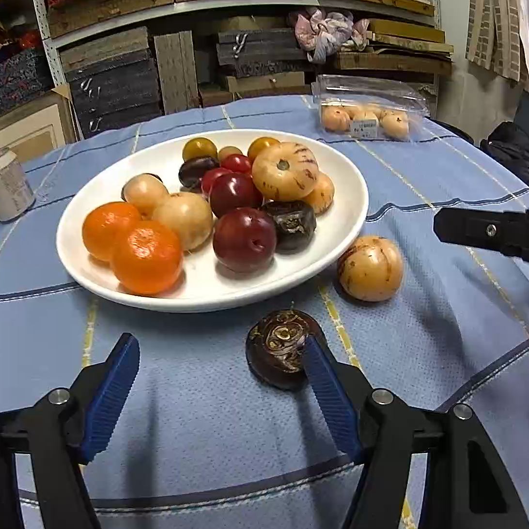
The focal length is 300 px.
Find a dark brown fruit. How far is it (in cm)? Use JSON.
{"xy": [279, 347], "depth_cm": 13.8}
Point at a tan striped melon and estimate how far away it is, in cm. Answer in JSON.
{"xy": [370, 268], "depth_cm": 15.5}
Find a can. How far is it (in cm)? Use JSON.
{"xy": [6, 185], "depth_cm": 29.9}
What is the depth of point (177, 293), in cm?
18.7
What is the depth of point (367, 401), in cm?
7.2
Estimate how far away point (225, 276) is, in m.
0.195
